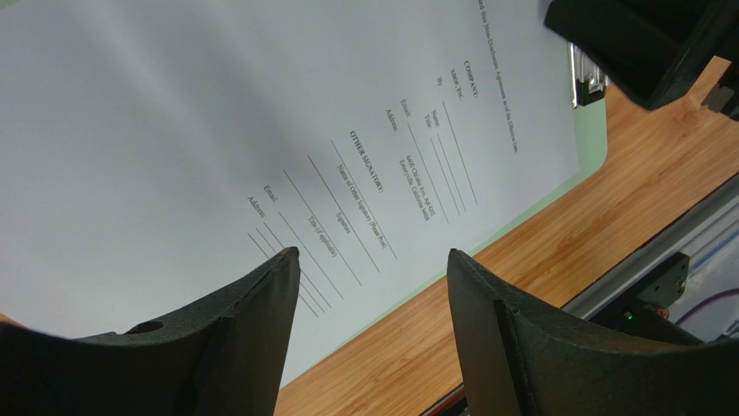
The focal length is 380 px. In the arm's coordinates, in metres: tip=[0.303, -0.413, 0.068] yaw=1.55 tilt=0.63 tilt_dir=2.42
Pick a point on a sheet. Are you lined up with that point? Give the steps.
Sheet: pixel (217, 130)
Spot straight below the gripper: (329, 211)
Error right in the image ≈ -0.048 m
Error up in the image ≈ 0.045 m
Image right, in the arm's axes = (cos(yaw), sin(yaw)) = (cos(1.55), sin(1.55)) = (0.021, 1.000)
Image up, in the arm's axes = (-sin(yaw), cos(yaw)) = (-1.000, 0.021)
Move = error right · image right + error up · image up = -0.048 · (0.021, 1.000) + 0.045 · (-1.000, 0.021) = (-0.046, -0.047) m
Target = tip + move = (0.303, -0.413) + (-0.046, -0.047) = (0.257, -0.460) m
Length of the move = √((-0.046)² + (-0.047)²) = 0.066 m
Lined up (within 0.02 m)? 0.066 ≥ 0.02, so no
